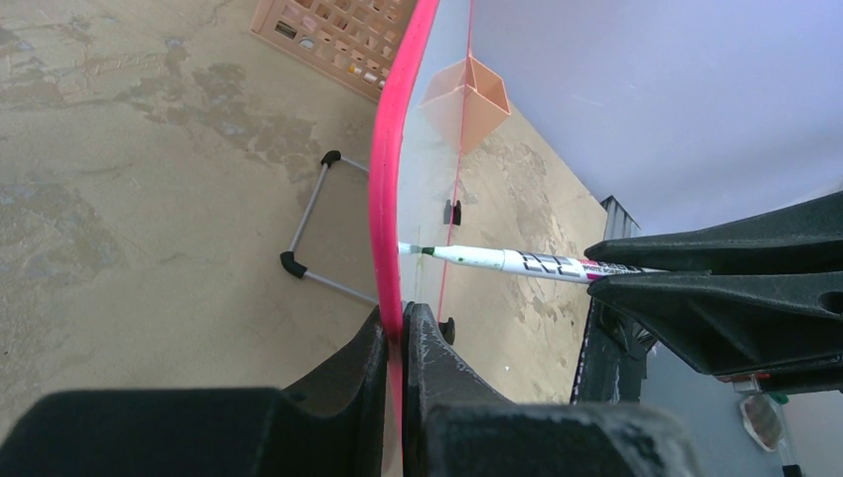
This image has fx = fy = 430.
Gripper needs to go left or right to reach the white marker near [540, 265]? Answer: right
How much more must the gripper move forward for its fingers to be level with the white marker near [540, 265]? Use m. Answer: 0.033 metres
